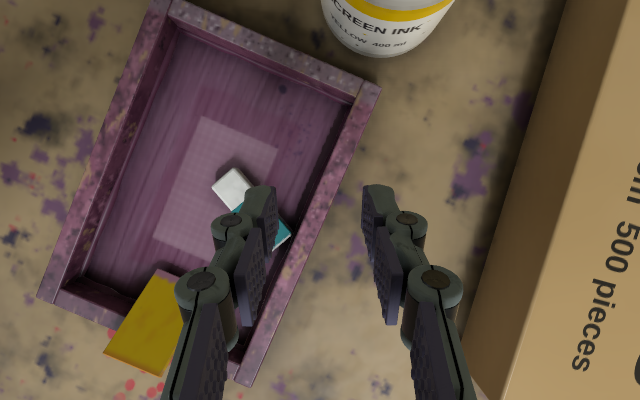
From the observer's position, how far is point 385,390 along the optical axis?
0.252m

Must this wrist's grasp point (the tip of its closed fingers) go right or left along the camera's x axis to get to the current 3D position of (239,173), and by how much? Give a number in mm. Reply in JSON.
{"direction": "left", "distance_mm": 55}

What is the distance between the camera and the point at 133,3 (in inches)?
9.32

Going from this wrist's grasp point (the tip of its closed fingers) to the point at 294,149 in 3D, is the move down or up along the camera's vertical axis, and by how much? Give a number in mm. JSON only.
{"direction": "up", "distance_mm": 48}

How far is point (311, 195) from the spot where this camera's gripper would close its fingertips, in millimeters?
99

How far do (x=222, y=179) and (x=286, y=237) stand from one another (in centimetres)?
5.9

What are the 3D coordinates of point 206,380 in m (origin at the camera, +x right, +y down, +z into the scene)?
(-0.025, 0.039, 0.073)

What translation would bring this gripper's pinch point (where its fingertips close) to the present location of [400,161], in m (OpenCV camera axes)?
(0.058, -0.039, 0.102)

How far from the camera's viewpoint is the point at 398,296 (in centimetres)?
10.2

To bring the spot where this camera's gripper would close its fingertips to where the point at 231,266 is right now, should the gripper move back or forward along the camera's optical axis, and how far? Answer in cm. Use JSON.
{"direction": "back", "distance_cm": 3.3}

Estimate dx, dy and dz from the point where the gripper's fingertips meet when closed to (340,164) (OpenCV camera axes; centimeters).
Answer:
(1.4, -3.5, 8.1)

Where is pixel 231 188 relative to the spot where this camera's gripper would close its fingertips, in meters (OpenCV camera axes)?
(-0.061, -0.020, 0.091)

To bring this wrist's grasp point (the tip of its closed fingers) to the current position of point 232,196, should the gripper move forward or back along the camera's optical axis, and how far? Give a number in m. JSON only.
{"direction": "forward", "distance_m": 0.091}

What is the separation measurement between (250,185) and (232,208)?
0.79 inches

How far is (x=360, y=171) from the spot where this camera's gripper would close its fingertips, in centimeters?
11.2

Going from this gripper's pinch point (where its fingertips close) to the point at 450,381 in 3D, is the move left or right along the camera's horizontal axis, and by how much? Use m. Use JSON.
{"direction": "right", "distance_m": 0.027}

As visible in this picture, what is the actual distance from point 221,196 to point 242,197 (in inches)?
0.57

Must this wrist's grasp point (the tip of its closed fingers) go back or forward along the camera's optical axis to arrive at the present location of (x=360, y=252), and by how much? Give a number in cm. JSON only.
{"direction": "forward", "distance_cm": 10.6}

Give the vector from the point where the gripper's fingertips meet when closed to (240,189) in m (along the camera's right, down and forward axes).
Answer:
(-0.054, -0.019, 0.091)

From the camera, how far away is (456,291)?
0.090 meters
